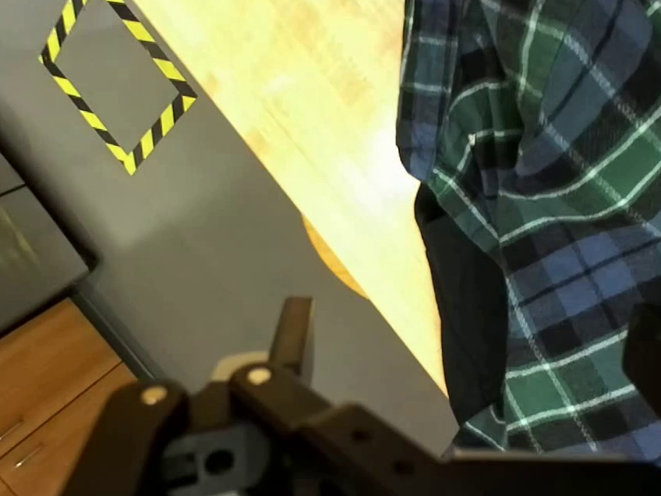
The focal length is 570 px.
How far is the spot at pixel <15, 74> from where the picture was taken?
217 cm.

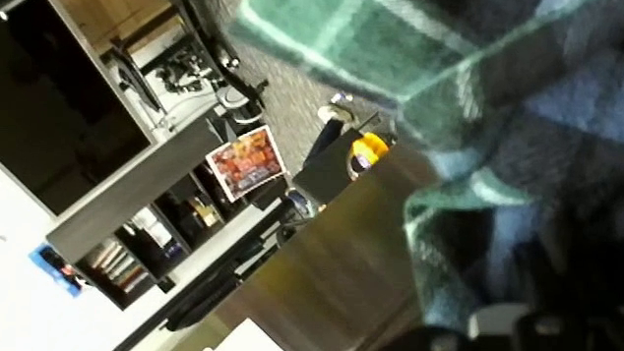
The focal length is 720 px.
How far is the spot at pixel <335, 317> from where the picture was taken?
229 cm.

